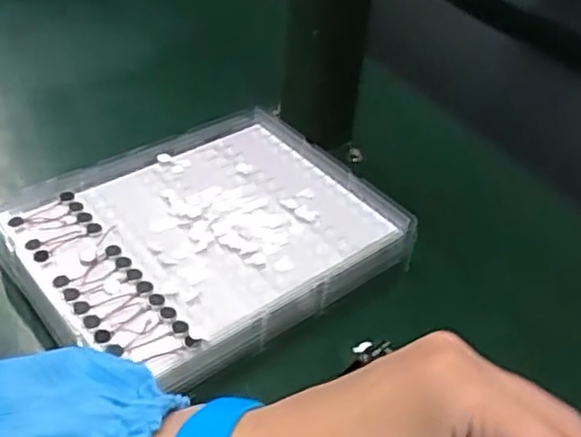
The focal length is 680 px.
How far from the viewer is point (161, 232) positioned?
1.378ft

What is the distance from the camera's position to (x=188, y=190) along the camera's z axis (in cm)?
45.4

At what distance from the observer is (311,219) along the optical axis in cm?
43.9

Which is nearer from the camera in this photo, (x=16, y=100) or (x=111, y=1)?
(x=16, y=100)

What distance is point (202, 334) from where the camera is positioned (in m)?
0.36

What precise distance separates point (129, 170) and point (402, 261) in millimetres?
194

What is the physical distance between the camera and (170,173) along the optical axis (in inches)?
18.31

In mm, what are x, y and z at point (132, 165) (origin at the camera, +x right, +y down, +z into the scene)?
(-108, -37, 469)

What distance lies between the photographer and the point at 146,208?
433 mm

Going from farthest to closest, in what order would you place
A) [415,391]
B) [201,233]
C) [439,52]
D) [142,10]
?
[439,52] > [142,10] > [201,233] > [415,391]

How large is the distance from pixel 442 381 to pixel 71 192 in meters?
0.30

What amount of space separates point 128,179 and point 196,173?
0.05 meters

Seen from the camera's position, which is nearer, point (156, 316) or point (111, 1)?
point (156, 316)

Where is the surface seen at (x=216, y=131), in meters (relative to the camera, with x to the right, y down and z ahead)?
(-0.055, -0.064, 0.507)

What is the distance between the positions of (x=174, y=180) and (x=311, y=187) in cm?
9.2

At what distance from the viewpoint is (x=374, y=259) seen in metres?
0.42

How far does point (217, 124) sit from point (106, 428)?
12.04 inches

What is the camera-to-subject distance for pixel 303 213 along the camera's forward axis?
1.454ft

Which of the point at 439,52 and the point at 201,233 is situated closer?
the point at 201,233

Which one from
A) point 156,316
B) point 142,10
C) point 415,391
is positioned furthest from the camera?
point 142,10

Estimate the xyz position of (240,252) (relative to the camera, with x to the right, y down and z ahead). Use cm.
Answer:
(-3.0, 2.1, 41.1)

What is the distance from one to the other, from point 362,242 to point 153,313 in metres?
0.13

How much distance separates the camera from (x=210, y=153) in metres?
0.49
